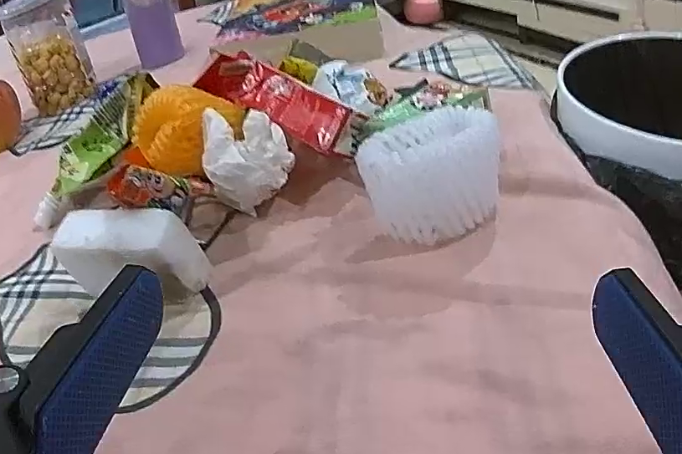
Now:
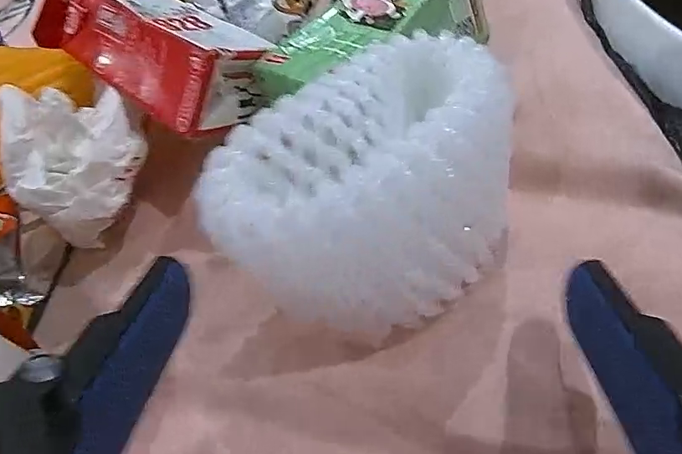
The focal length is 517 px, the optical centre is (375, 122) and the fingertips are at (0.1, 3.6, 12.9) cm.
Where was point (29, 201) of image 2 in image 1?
[227, 171]
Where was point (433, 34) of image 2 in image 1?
[464, 107]
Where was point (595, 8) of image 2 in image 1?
[558, 112]
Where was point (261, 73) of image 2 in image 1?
[367, 127]
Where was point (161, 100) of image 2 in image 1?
[311, 132]
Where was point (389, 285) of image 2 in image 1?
[444, 205]
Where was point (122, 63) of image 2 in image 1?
[285, 110]
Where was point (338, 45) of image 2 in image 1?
[411, 115]
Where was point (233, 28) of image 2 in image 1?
[349, 104]
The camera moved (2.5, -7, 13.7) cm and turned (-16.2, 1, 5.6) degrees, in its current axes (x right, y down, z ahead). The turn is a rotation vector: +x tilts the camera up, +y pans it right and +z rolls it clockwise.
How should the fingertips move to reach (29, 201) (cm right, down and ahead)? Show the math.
Match in image 1: (227, 171)
Lens distortion: too large to triangulate
Estimated depth: about 14.6 cm
Right of the camera: about -11.8 cm
Down from the camera: about 2.7 cm
Offset = (right, down, depth) - fingertips = (-11.8, 2.7, 14.6) - (0.1, 3.6, 12.9) = (-11.9, -0.9, 1.7) cm
If I closed now, would that point be between the fingertips? no
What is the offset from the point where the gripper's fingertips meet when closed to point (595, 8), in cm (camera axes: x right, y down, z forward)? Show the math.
Match in image 1: (558, 112)
Lens distortion: too large to triangulate
Estimated depth: about 19.2 cm
Right of the camera: about 8.9 cm
Down from the camera: about -4.6 cm
Offset = (right, down, depth) - fingertips = (8.9, -4.6, 19.2) - (0.1, 3.6, 12.9) = (8.8, -8.2, 6.3) cm
If I closed now, would that point be between the fingertips? no
